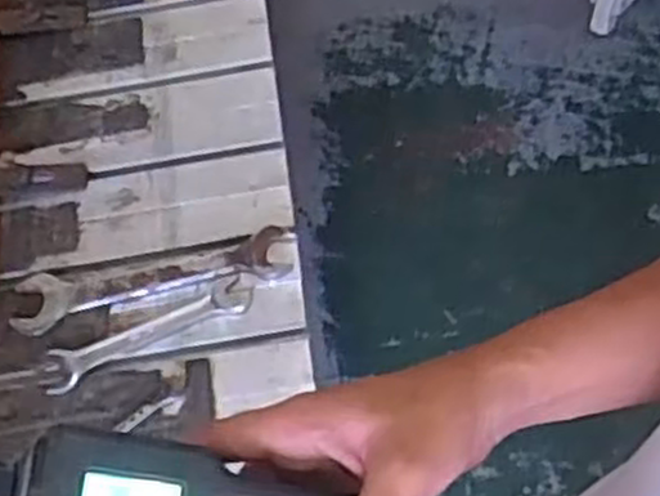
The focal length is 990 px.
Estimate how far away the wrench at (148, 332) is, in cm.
86.7
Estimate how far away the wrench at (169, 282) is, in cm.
89.3
